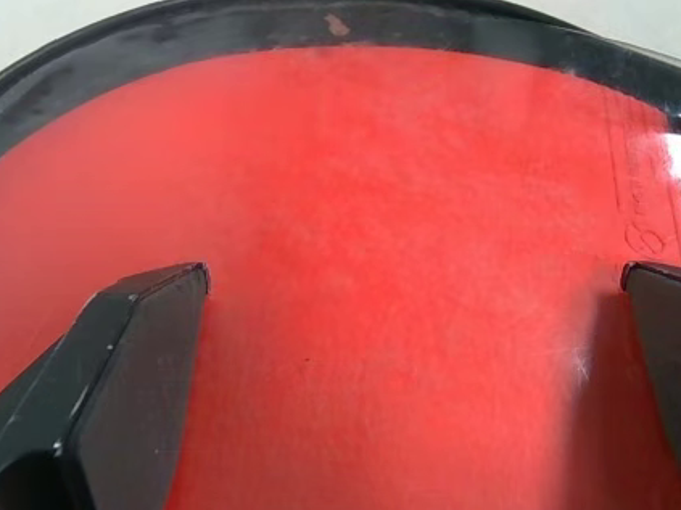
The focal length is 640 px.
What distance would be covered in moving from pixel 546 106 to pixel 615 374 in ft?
0.192

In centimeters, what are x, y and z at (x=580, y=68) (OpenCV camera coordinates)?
(5.2, -4.0, 13.2)

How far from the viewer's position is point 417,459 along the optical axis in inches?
3.65

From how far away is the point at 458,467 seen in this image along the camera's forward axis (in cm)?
9.2

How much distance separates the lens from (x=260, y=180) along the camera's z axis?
0.123 m

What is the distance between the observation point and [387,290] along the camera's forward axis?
0.108 meters

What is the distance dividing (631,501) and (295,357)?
0.175ft

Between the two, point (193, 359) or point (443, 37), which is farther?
point (443, 37)

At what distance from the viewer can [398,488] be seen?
0.091 meters

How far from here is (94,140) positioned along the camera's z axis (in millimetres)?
129

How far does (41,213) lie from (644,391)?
10.8cm

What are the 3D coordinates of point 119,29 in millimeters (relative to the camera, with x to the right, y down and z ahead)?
(-50, -51, 144)

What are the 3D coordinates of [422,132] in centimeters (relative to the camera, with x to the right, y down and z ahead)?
(1.7, -2.5, 12.8)

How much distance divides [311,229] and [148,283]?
36mm

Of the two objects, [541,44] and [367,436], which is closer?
[367,436]

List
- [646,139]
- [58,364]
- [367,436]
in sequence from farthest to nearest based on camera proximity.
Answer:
1. [646,139]
2. [367,436]
3. [58,364]

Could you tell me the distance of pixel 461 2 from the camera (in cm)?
14.4

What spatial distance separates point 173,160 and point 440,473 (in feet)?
0.254

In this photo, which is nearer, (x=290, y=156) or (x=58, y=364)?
(x=58, y=364)

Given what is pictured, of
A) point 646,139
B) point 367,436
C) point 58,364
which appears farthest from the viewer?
point 646,139

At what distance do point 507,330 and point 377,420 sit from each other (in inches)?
1.03

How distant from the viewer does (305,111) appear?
0.433 feet

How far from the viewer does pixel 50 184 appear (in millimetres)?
122
